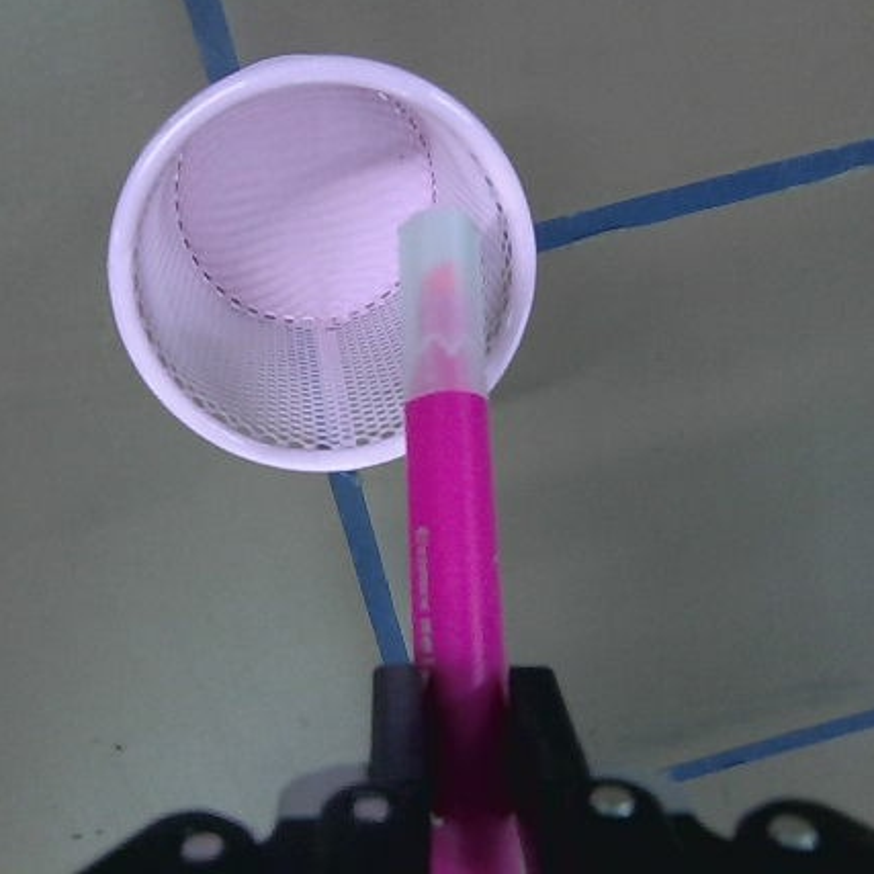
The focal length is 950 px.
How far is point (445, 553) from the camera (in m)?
0.157
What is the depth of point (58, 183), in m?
0.280
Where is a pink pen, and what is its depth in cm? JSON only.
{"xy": [451, 463], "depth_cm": 16.3}
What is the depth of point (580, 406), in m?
0.331
